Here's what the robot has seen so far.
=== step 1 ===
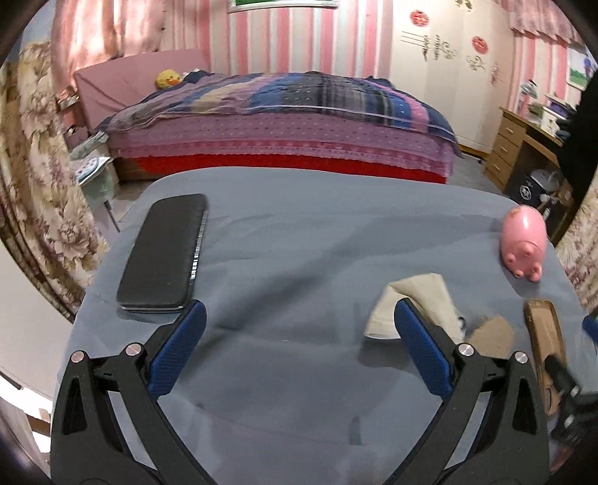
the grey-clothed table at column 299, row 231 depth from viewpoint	9.2 inches
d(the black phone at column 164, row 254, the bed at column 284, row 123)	37.0 inches
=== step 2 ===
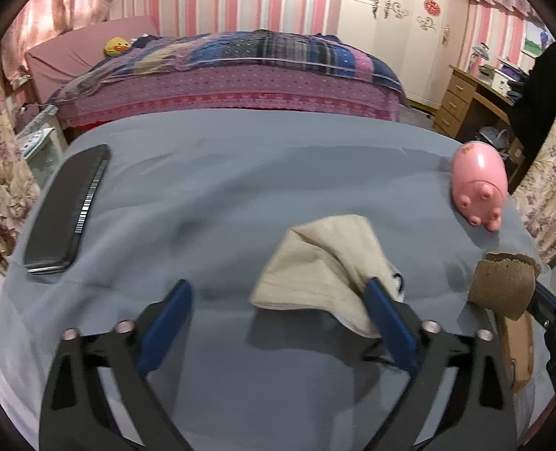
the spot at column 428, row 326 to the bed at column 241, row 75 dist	41.1 inches
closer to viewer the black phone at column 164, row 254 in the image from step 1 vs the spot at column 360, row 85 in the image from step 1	the black phone at column 164, row 254 in the image from step 1
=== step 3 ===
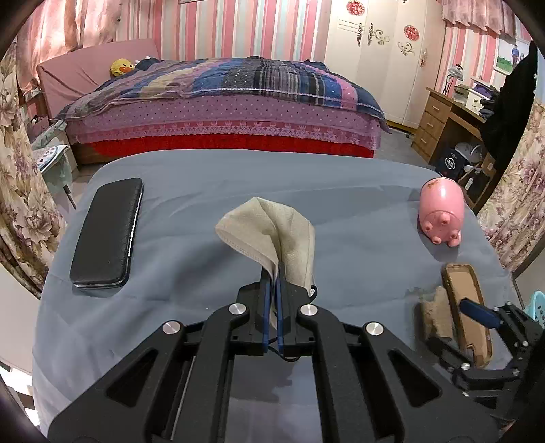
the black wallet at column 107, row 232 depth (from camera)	7.1 inches
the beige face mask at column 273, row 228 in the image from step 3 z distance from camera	5.2 inches
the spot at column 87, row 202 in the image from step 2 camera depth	5.6 inches
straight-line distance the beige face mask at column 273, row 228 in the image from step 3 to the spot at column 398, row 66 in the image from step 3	110.4 inches
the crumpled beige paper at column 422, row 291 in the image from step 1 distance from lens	6.6 inches
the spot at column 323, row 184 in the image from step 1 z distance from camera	12.1 inches
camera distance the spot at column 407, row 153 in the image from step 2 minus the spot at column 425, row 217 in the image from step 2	1.6 inches
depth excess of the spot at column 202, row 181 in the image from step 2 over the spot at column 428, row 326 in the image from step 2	3.9 inches
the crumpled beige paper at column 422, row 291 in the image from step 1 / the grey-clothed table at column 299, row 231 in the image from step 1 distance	5.2 inches
